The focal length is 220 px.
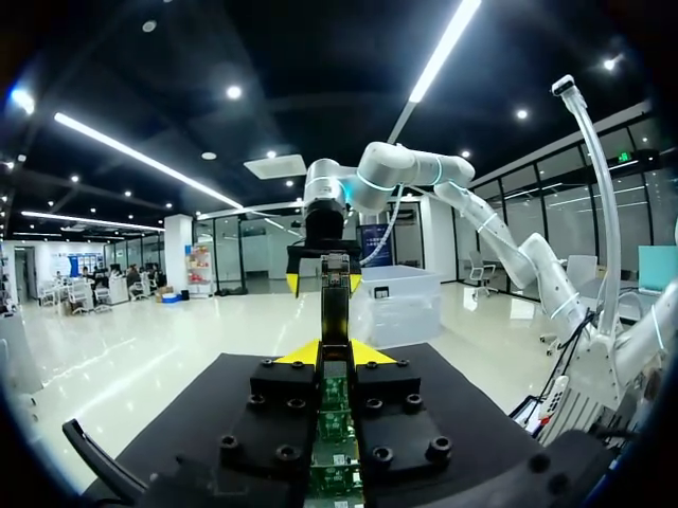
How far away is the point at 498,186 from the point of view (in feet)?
12.025

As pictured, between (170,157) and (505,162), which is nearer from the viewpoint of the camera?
(170,157)

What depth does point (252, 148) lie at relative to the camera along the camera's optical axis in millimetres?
2880

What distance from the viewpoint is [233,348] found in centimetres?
229.7

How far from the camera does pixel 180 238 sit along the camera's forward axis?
15.904 ft

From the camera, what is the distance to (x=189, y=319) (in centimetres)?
330.6

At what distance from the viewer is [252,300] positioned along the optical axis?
4968 millimetres

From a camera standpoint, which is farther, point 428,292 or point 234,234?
point 234,234

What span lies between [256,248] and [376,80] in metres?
4.609

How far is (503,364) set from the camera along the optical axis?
4.909 feet

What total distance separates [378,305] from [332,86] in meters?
2.354

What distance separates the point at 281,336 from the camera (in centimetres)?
276.5

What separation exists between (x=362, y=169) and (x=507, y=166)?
4.504 metres

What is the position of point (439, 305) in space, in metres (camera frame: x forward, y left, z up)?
(2.356, -1.130, -0.549)

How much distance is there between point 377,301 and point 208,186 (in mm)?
4035

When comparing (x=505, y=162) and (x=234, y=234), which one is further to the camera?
(x=234, y=234)

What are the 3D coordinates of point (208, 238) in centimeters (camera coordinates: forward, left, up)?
(519.3, 354.0, 50.9)

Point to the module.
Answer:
(336, 305)
